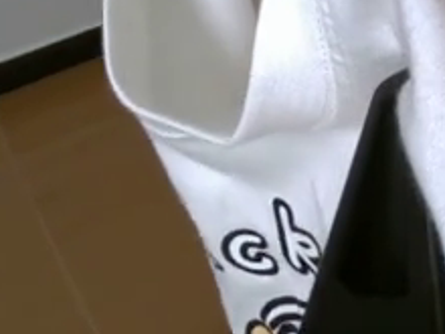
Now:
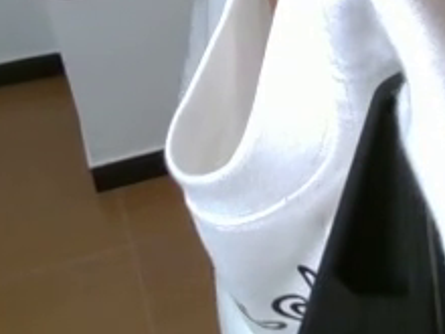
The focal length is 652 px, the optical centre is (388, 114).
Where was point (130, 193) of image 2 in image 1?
[1, 105]
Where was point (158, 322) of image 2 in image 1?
[63, 242]
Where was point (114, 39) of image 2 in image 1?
out of view
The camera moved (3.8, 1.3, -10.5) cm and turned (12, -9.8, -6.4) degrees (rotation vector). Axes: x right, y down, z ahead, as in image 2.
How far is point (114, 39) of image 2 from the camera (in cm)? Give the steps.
Match in image 1: out of view, so can't triangulate
Estimated depth ≈ 161.5 cm
